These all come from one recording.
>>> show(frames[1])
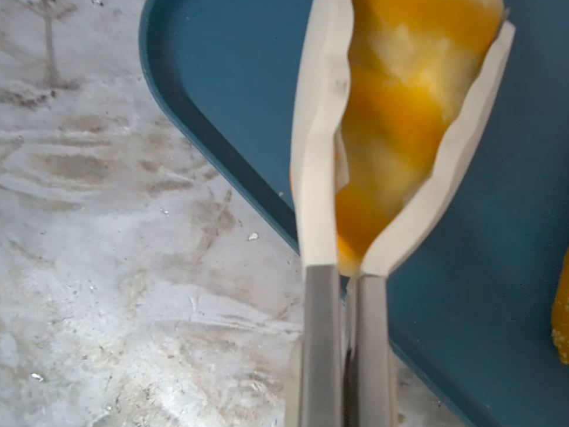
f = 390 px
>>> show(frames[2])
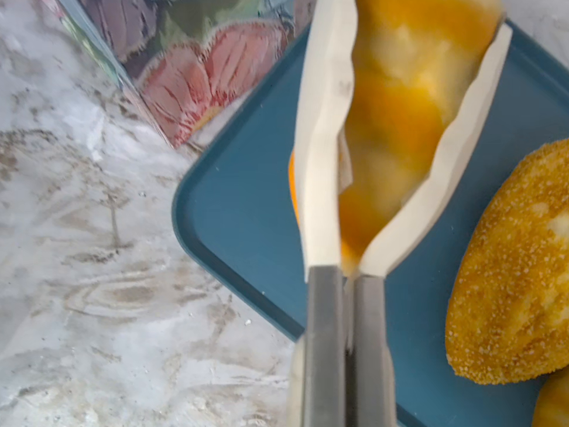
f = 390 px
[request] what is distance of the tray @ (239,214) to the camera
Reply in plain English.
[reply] Its depth is about 268 mm.
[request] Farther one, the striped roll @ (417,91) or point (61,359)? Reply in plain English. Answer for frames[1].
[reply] It would be point (61,359).
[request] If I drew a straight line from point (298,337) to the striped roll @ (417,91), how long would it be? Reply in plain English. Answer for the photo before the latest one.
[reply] Straight line: 101 mm.
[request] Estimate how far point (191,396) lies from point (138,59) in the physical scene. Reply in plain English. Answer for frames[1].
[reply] Looks like 129 mm.
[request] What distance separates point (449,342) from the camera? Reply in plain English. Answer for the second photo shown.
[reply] About 230 mm from the camera.
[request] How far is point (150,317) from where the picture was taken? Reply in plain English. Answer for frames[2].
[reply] Roughly 258 mm from the viewpoint.
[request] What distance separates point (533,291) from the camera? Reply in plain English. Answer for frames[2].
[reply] The camera is 199 mm from point (533,291).
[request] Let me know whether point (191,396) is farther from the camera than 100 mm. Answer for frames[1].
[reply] Yes
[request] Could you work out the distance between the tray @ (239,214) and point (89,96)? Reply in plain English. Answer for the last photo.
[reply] 123 mm or so.
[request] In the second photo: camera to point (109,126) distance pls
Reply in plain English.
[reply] Maybe 286 mm.
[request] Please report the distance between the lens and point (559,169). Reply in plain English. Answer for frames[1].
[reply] Depth: 156 mm.
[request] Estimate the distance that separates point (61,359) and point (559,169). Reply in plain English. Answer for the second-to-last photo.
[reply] I'd say 219 mm.
